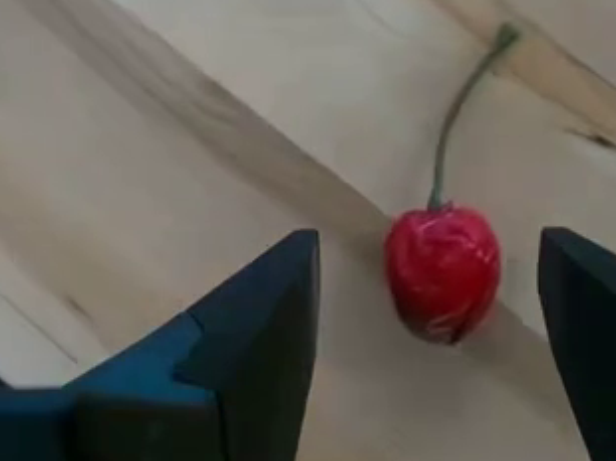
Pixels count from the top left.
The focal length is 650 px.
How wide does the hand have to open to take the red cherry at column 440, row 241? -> around 2.0 cm
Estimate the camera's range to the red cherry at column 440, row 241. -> around 11.2 cm
